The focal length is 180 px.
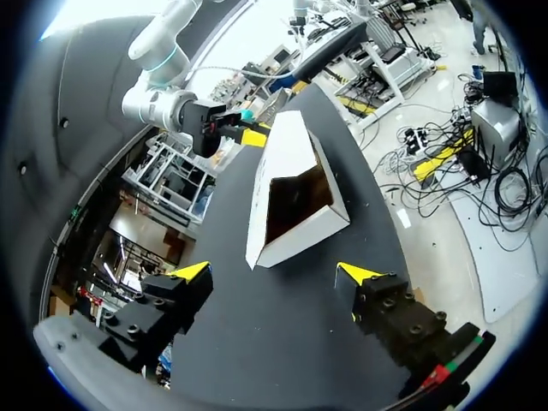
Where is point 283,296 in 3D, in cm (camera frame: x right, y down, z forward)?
(1.0, 11.6, 19.8)

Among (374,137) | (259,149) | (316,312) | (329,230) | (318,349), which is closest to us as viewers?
(318,349)

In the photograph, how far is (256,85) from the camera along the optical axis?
391.6 centimetres

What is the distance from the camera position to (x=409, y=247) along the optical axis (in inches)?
27.72

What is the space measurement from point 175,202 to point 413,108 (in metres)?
3.65

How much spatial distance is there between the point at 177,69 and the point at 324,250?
46.9 centimetres

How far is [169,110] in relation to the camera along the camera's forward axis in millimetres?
282

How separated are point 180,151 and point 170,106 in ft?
13.71

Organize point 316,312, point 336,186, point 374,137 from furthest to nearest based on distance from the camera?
point 374,137, point 336,186, point 316,312

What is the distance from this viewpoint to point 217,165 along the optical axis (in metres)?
1.44

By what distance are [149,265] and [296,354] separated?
6447 millimetres

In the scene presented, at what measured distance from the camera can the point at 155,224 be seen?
4.44 metres

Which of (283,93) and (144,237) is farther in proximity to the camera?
(144,237)

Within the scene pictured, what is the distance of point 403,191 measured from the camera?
86.7 centimetres

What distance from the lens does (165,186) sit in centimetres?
298.3

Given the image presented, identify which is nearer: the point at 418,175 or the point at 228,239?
the point at 228,239

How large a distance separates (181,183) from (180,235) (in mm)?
1159

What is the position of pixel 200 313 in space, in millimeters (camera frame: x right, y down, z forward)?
(-179, 269, 345)

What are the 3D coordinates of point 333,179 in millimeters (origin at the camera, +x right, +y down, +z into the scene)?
(75, -29, 226)

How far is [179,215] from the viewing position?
2888mm

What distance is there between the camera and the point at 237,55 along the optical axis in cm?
349.7

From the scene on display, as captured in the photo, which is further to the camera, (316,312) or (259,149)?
(259,149)

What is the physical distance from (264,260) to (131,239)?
5794mm
